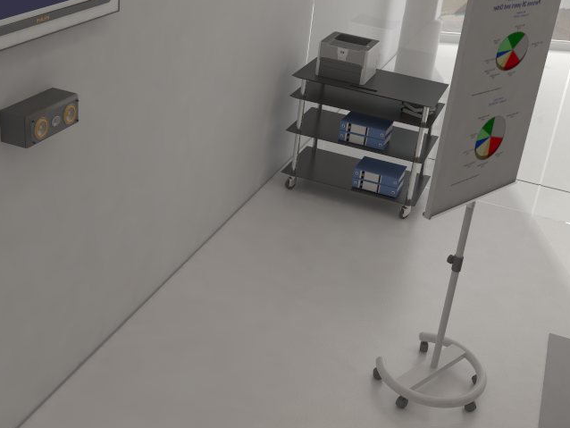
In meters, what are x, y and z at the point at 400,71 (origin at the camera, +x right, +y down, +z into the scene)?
(0.84, -1.03, 5.67)

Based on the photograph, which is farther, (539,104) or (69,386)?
(539,104)

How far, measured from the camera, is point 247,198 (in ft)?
18.0

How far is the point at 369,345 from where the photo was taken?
4.17 metres

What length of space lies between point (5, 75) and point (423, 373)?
232 centimetres

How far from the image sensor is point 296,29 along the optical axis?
5522 millimetres

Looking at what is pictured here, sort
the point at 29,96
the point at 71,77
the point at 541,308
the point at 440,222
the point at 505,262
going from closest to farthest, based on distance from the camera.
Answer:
the point at 29,96
the point at 71,77
the point at 541,308
the point at 505,262
the point at 440,222

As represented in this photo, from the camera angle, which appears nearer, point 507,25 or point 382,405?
point 507,25

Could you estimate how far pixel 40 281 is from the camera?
10.8 ft

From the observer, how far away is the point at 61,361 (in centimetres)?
364

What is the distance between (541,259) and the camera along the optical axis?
5166 mm

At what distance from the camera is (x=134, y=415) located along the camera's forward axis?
355cm

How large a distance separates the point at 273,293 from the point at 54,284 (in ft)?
4.69

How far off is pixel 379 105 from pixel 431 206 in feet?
7.48

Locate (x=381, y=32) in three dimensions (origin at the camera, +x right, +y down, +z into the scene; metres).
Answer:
(0.69, -1.30, 5.60)

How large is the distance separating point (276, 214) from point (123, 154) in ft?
6.01

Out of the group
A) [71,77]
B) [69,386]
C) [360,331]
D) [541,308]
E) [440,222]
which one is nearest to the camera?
[71,77]

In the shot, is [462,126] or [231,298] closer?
[462,126]

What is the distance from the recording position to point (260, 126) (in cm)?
534

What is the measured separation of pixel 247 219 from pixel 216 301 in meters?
0.98

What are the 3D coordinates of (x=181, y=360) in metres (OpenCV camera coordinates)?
(-0.50, 0.71, 3.91)

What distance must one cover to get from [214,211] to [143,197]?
3.36 ft

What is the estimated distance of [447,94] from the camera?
18.4 feet
